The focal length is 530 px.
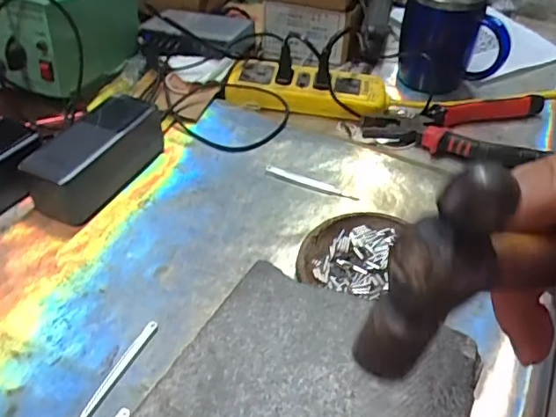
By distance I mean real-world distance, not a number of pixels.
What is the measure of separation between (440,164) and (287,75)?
0.641 ft

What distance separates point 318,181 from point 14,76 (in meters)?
0.33

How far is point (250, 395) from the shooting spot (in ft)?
0.94

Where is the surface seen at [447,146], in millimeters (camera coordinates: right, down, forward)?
(171, -62, 534)

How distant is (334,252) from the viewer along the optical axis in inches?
16.69

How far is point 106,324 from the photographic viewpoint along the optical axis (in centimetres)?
38.3

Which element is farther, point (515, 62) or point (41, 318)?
point (515, 62)

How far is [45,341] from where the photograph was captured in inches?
14.59

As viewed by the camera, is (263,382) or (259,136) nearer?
(263,382)

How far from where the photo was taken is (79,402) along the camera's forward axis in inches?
13.32

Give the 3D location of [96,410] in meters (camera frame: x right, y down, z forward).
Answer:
(-0.114, 0.127, 0.333)

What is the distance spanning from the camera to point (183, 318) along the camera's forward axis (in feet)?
1.27

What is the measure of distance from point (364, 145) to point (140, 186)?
0.23 m

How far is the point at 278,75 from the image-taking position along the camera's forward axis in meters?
0.59

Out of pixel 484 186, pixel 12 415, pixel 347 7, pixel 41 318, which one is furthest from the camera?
pixel 347 7

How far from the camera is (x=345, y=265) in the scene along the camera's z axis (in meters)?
0.42

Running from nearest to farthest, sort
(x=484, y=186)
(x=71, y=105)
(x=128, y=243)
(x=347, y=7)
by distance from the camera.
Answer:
(x=484, y=186) → (x=128, y=243) → (x=71, y=105) → (x=347, y=7)

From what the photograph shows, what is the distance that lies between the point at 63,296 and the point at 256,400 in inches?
7.45

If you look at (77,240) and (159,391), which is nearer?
(159,391)

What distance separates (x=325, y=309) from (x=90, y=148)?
249 millimetres

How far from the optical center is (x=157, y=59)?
0.61 meters

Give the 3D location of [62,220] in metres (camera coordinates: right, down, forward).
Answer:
(-0.183, 0.010, 0.452)

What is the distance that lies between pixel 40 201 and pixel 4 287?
0.267 ft
